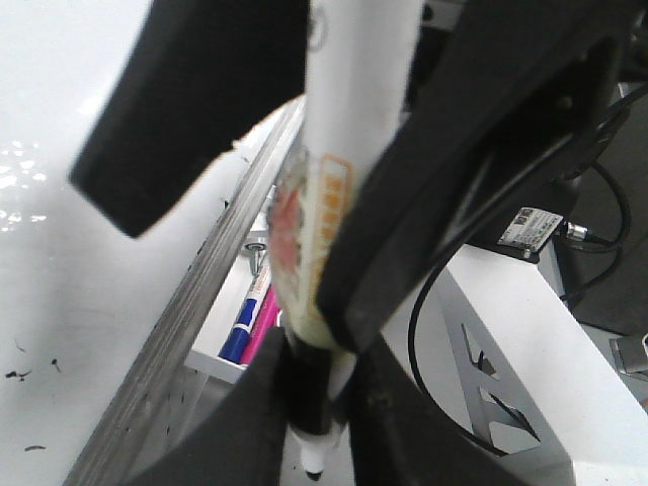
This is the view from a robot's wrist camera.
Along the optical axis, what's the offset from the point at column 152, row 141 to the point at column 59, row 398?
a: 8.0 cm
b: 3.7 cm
a
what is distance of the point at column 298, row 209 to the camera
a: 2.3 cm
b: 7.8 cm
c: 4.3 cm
b
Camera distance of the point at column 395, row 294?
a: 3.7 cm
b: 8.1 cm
b
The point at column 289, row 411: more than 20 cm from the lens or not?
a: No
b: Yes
a
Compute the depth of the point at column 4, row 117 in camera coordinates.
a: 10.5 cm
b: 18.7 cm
b
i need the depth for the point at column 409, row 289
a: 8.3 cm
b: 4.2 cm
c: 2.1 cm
a
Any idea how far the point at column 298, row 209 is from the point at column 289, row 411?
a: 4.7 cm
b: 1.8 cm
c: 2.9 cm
a
